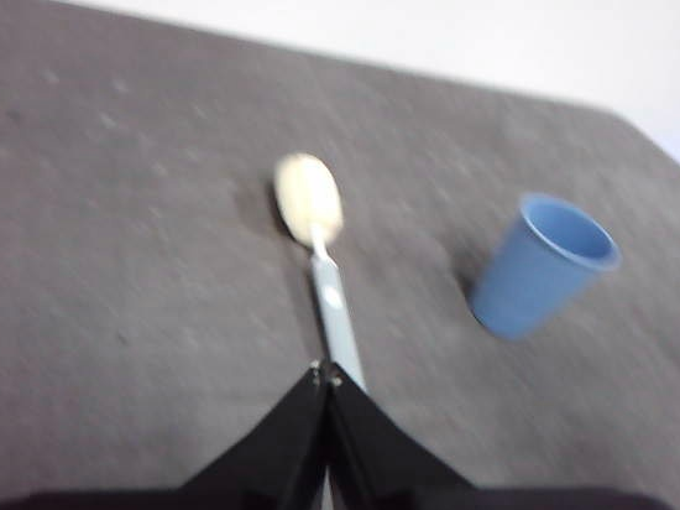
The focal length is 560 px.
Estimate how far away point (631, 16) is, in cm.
93.6
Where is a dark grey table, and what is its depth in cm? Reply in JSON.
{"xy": [82, 243], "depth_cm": 40.6}
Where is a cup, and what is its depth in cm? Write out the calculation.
Pixel: (539, 265)
Edges: (509, 338), (582, 210)
Apparent size = sqrt((582 - 509)**2 + (338 - 210)**2) = 147 px
Real size ~ 12.4 cm
Depth = focal length * real size / apparent size = 560 * 12.4 / 147 = 47.2 cm
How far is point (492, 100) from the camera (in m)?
0.913
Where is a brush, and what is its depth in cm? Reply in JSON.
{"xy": [322, 261], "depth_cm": 45.3}
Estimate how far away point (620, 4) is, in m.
0.912
